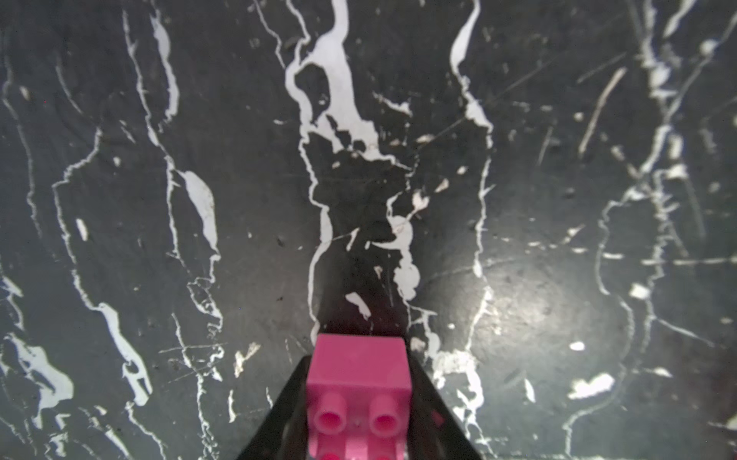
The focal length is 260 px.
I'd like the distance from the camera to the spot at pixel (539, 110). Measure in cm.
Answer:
~7.0cm
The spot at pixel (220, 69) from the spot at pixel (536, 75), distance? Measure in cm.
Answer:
~8.9cm
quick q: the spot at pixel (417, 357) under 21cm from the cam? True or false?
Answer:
True
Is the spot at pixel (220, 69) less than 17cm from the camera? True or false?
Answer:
True
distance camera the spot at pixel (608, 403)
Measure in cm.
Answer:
~9.1cm
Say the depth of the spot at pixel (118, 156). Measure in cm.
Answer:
~9.0cm
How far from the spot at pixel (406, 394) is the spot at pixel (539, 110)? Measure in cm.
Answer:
~8.4cm
